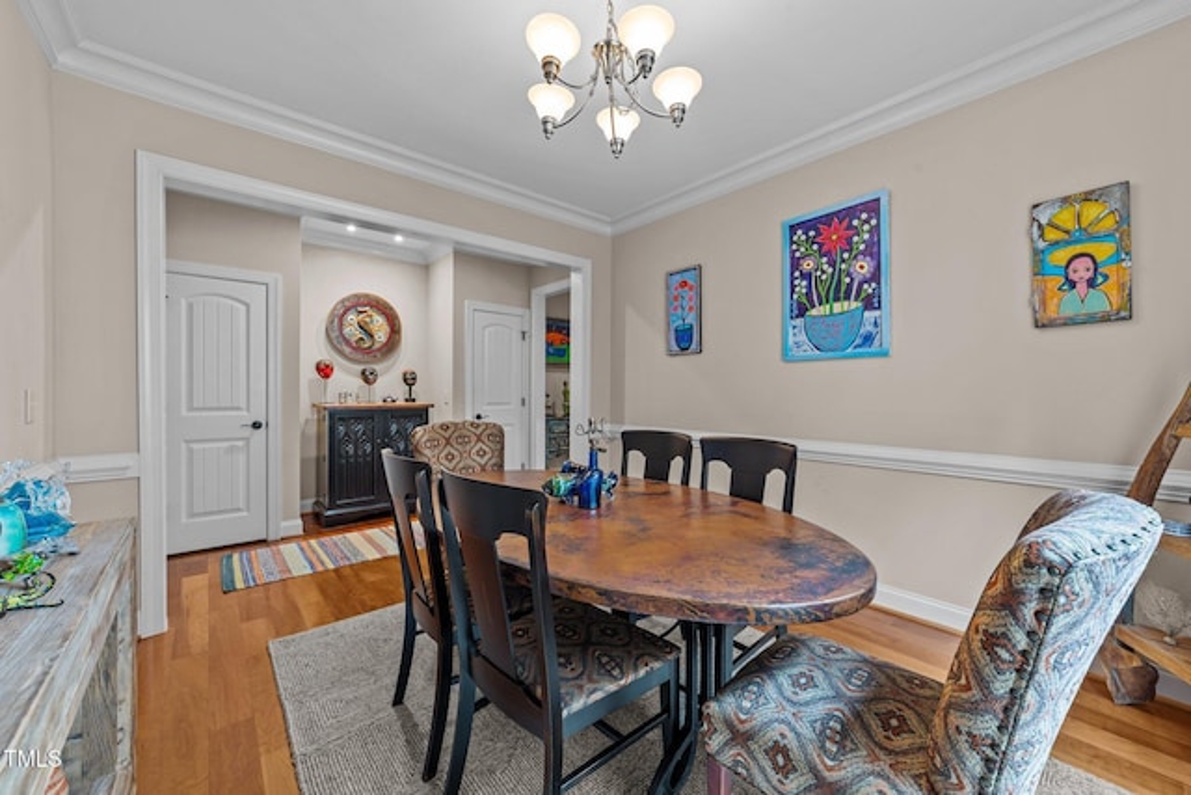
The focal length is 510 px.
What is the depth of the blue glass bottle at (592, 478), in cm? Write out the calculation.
Edge pixels: (593, 445), (588, 510)
Real size ≈ 22.7 cm
Apparent size = sqrt((593 - 588)^2 + (510 - 445)^2) = 65 px
Distance from the camera = focal length * real size / apparent size = 510 * 22.7 / 65 = 178.1 cm
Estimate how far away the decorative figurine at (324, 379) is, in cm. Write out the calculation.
Edge pixels: (318, 359), (328, 402)
Real size ≈ 38.8 cm
Apparent size = sqrt((328 - 318)^2 + (402 - 359)^2) = 44 px
Distance from the camera = focal length * real size / apparent size = 510 * 38.8 / 44 = 449.7 cm
